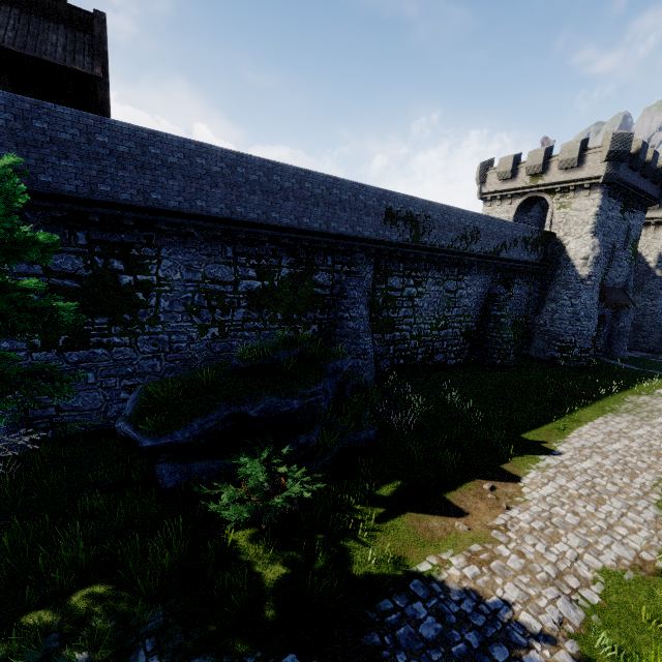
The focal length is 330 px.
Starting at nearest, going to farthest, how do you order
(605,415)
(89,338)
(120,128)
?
(120,128)
(89,338)
(605,415)

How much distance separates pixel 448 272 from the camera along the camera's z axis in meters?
21.7

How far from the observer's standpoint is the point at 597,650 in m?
5.81

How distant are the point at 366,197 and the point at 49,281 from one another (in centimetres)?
1342

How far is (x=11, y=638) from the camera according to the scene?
5051 mm

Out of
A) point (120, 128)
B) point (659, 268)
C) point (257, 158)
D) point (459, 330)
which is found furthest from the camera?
point (659, 268)

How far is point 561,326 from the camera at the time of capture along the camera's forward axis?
2631 centimetres

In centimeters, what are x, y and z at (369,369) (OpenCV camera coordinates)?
(204, 204, 1738)

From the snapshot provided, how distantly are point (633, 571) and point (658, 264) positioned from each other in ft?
142

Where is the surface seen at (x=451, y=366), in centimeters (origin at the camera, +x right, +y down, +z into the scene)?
(873, 258, 2397)

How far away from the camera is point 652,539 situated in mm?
8273

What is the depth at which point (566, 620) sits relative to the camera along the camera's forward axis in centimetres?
619

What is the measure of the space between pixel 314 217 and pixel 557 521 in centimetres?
1382

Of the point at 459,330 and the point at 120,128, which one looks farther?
the point at 459,330

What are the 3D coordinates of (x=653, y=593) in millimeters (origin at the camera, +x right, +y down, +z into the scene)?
(6734, 5480, 6918)

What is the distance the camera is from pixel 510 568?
711 cm

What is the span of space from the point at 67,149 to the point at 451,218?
722 inches

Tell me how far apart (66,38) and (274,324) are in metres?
12.0

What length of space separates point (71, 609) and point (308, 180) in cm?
1496

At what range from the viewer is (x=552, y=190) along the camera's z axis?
27.2 m

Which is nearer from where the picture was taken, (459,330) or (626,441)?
(626,441)

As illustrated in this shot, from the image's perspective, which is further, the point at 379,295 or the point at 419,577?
the point at 379,295

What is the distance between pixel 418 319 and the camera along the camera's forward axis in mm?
21062
